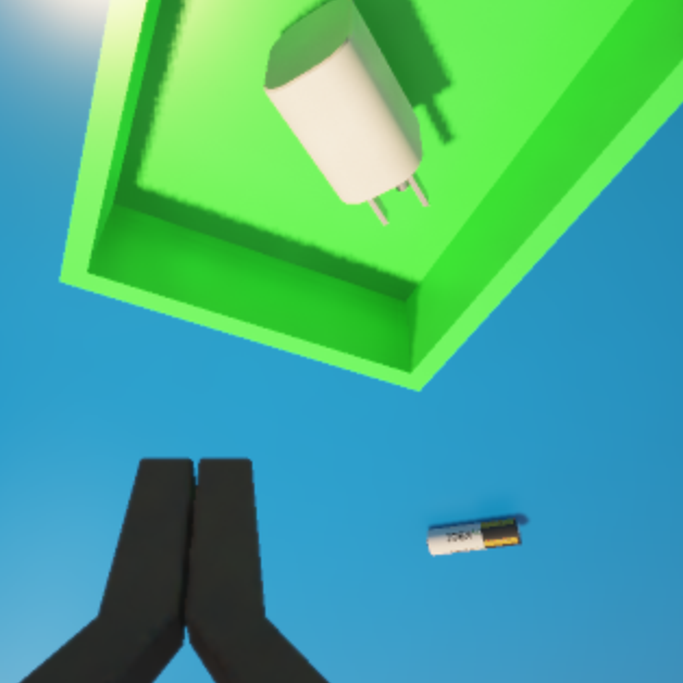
Input: How far away from the viewer does the charger @ [346, 105] sit, in centimeters? Just the number.
Output: 16.4
Input: Estimate how far from the lens the battery @ [475, 536] is. Give it in centimeters. Just the number.
Output: 38.4
Input: Tell me how far into the scene the surface at [38, 59] sits, measured from the camera. Give it in centimeters. Just the number.
Output: 19.1
Input: I need to know which is nearer the camera, the surface at [407, 94] or the surface at [238, 351].
Output: surface at [407, 94]
Input: What depth does the camera see the surface at [16, 359] at, in centimeters? Just the number.
Output: 29.1
